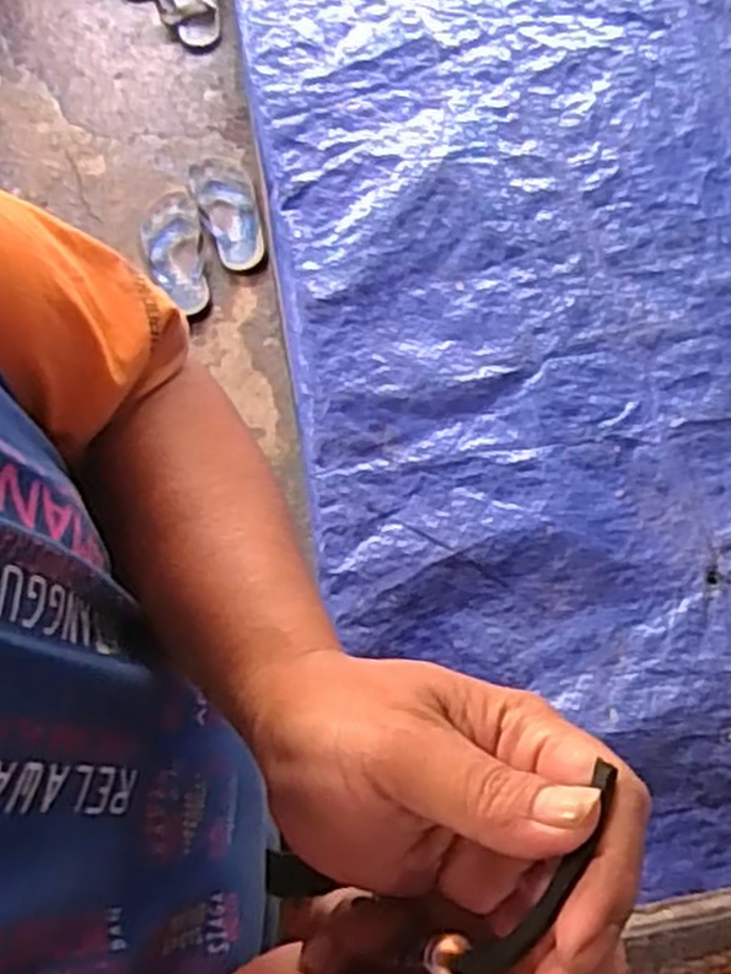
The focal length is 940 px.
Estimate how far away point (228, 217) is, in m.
1.708
